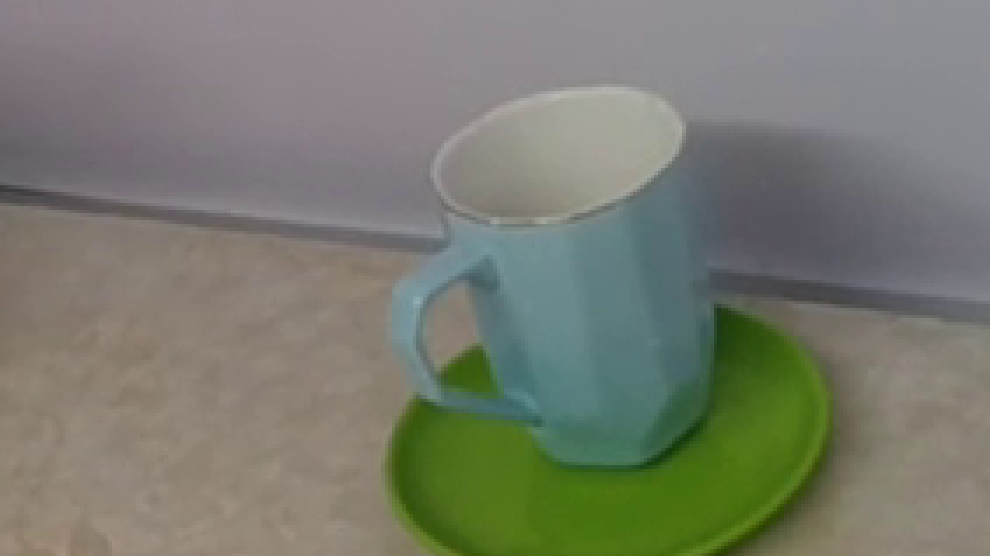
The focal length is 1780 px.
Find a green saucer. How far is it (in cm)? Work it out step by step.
Location: (757, 466)
Opposite edges: (412, 527), (831, 401)
Size in the image = √((831 - 412)² + (527 - 401)²) = 438 px
True size ≈ 14.5 cm
Depth = focal length · true size / size in the image = 1780 · 14.5 / 438 = 58.9 cm
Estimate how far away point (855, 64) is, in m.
0.625
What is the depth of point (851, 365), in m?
0.619
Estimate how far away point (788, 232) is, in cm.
68.6
